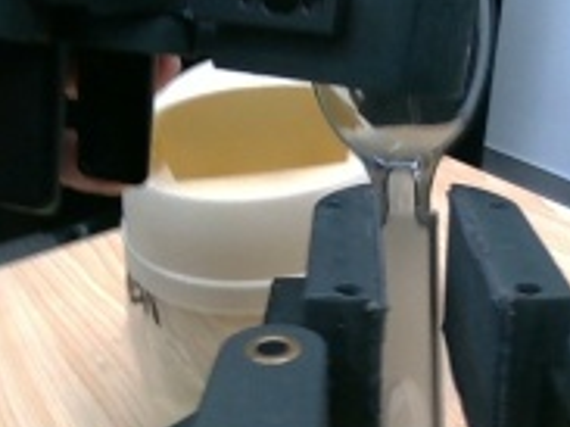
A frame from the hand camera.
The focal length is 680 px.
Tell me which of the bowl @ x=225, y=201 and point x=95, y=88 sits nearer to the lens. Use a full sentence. When the bowl @ x=225, y=201 and point x=95, y=88 are compared by distance to the camera, the closer is point x=95, y=88.
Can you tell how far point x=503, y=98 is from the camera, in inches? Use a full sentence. Along the camera's viewing axis, point x=503, y=98 is 75.7 inches out.
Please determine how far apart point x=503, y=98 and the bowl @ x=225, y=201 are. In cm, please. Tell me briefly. Straight-line distance, point x=503, y=98 to the bowl @ x=225, y=201: 181.6 centimetres.
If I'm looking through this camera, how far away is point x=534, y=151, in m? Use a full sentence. In this image, the depth of point x=534, y=151 is roughly 1.878 metres.
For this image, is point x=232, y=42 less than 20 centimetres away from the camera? yep
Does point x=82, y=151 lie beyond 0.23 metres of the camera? nope
